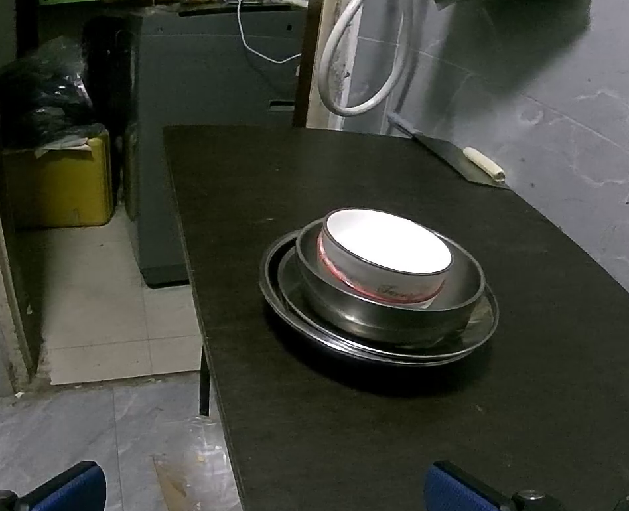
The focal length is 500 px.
<question>Pick the nearer of pixel (581,386) and pixel (79,289).</question>
<answer>pixel (581,386)</answer>
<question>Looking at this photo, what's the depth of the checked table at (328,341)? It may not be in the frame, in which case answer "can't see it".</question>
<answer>can't see it</answer>
<question>is there a steel bowl here
Reply YES or NO.</question>
<answer>YES</answer>
<question>Camera-wise, pixel (535,458) or pixel (132,114), which is closer?</question>
<answer>pixel (535,458)</answer>
<question>what is distance of the white bowl to the camera
It may not be in the frame, in which case answer "can't see it".</question>
<answer>288mm</answer>
<question>I'd like the distance from the camera to the dark table at (393,486). It may not be in the frame, in which case answer "can't see it".</question>
<answer>233mm</answer>
